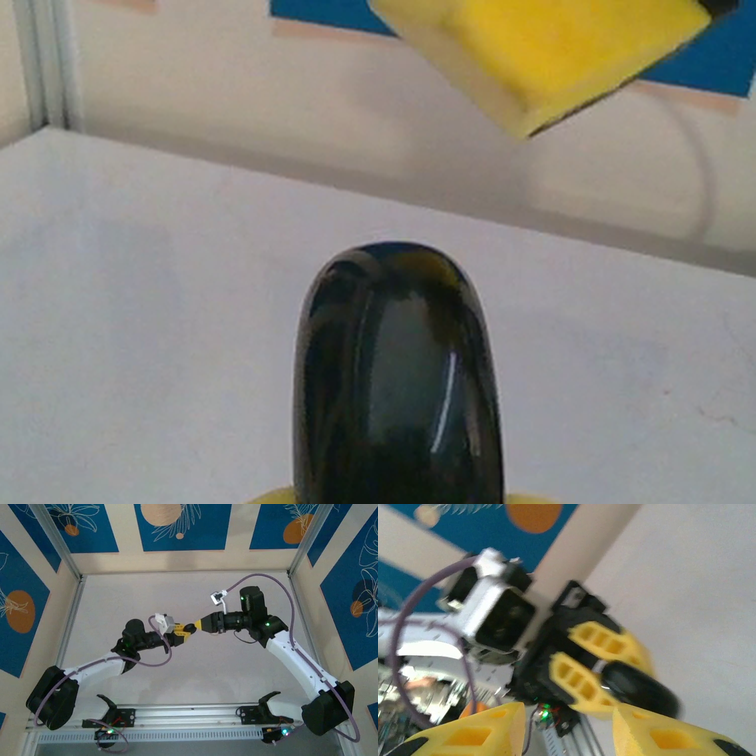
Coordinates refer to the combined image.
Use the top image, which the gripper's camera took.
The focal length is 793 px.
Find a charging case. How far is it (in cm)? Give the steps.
Position in the image: (398, 454)
Opposite edges: (294, 476), (500, 468)
Size in pixels = √((500 − 294)² + (476 − 468)²) = 206 px
Physical size ≈ 1.9 cm
Distance from the camera = focal length × physical size / size in pixels = 793 × 1.9 / 206 = 7.3 cm
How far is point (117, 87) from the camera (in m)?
0.797
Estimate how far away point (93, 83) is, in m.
0.804
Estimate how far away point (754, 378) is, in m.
0.515
